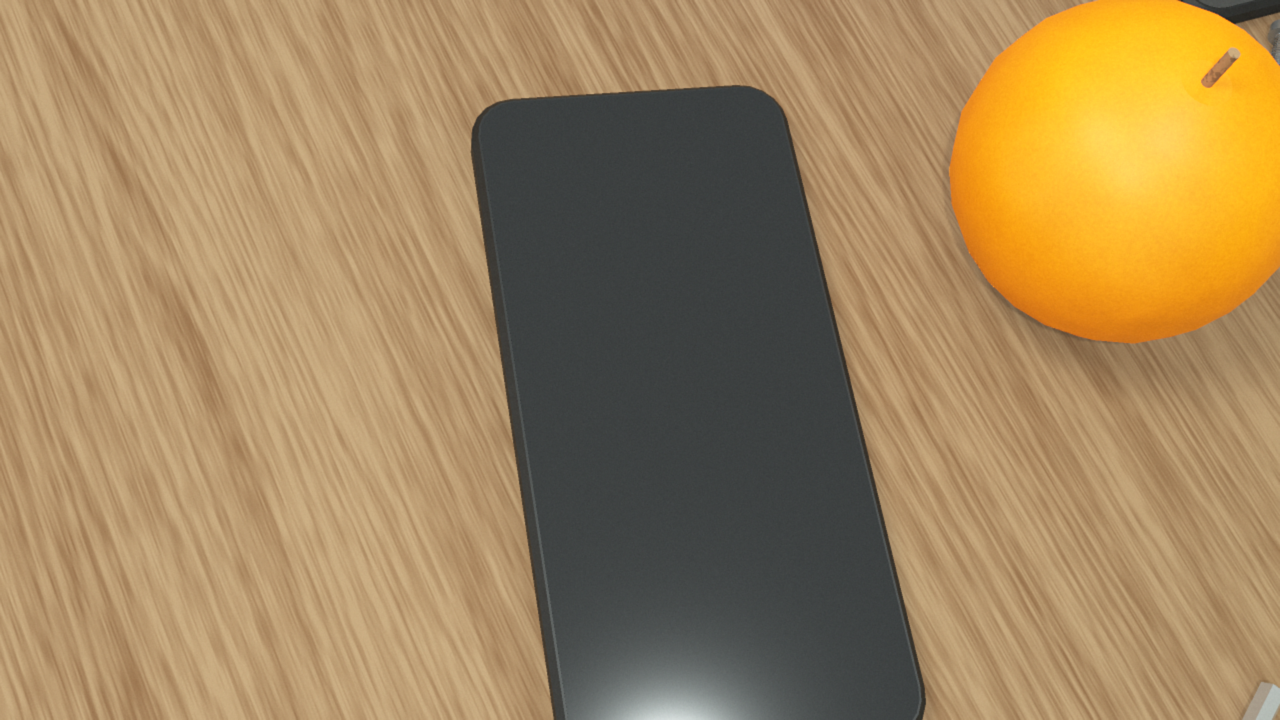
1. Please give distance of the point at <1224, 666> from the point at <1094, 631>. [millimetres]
30 millimeters
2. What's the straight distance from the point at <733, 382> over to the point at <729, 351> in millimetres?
7 millimeters
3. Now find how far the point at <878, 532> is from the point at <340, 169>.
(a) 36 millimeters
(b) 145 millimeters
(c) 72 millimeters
b
